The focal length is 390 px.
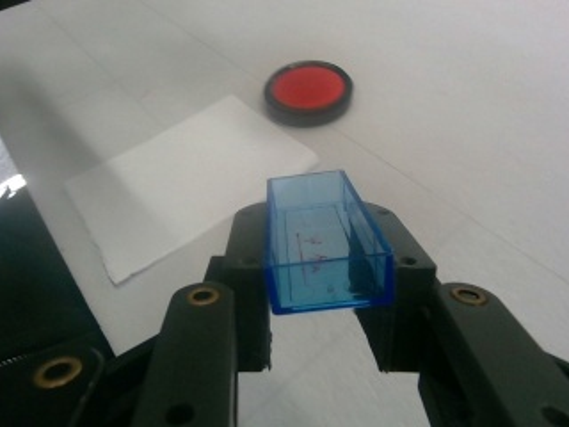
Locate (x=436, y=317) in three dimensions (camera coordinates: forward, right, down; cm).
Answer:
(7.1, 2.8, 1.9)

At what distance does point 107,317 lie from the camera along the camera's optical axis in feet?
0.691

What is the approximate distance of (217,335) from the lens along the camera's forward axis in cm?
6.1

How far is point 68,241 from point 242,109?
0.159 m

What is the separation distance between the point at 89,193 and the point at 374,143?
0.203 m

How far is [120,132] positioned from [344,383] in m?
0.248

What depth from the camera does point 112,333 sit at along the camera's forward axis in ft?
0.671

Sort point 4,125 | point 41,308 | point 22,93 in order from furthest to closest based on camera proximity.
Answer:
point 22,93 > point 4,125 > point 41,308

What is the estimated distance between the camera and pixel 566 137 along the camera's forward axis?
0.260m

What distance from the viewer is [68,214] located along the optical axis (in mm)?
258

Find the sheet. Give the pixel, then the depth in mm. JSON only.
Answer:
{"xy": [189, 184], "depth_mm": 265}

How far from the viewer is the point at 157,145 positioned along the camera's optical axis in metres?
0.292

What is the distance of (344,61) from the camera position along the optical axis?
13.26 inches

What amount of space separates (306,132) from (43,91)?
25.3cm

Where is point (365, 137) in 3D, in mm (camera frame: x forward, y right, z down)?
(277, 58, -54)

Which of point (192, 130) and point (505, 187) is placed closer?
point (505, 187)

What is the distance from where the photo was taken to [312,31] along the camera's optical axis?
0.371 metres

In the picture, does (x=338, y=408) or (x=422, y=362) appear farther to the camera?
(x=338, y=408)
